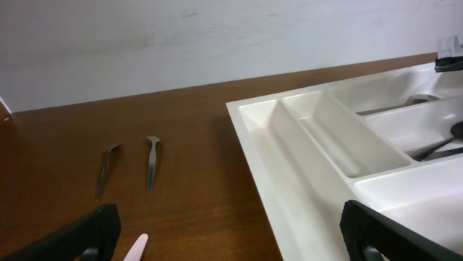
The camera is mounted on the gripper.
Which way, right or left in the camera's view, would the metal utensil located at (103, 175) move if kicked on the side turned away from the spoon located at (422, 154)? right
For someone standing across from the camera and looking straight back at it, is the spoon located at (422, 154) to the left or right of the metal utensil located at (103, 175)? left
